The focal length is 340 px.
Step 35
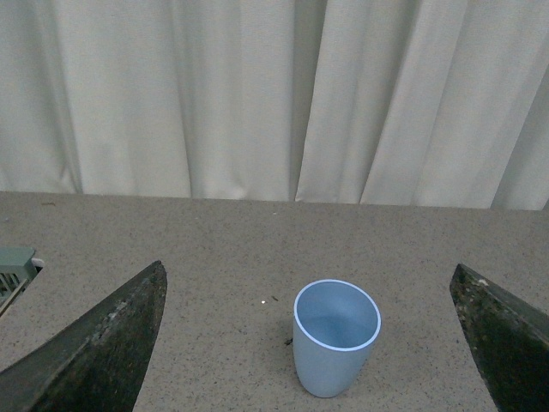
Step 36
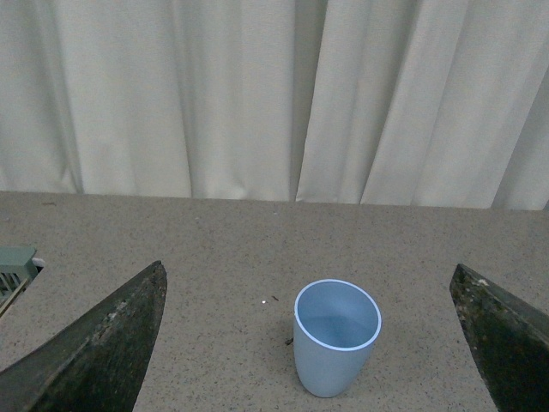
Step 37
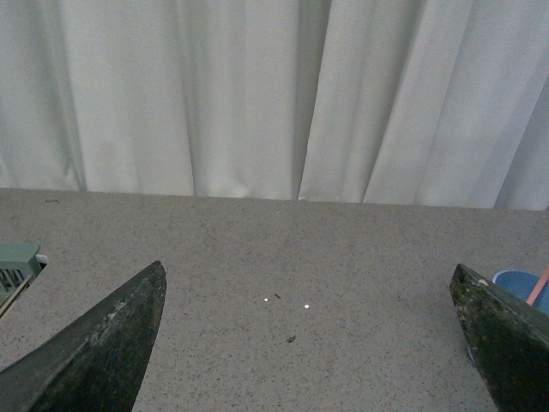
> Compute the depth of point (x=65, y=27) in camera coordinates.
499 millimeters
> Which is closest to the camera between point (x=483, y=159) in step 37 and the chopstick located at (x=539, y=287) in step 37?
the chopstick located at (x=539, y=287) in step 37
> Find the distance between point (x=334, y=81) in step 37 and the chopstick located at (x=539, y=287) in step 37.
380 millimeters
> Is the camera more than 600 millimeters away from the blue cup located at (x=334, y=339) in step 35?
no
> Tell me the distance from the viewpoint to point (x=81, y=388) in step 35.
62 millimeters
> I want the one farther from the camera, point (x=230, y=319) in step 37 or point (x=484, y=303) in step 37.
point (x=230, y=319) in step 37
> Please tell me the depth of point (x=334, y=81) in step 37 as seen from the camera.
533 millimeters
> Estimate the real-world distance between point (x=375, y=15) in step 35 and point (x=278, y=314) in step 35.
445 millimeters
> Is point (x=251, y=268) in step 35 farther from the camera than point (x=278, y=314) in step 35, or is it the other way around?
point (x=251, y=268) in step 35
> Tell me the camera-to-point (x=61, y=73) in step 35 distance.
538 millimeters
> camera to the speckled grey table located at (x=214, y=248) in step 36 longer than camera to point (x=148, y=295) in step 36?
yes
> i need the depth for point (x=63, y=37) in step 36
501 millimeters
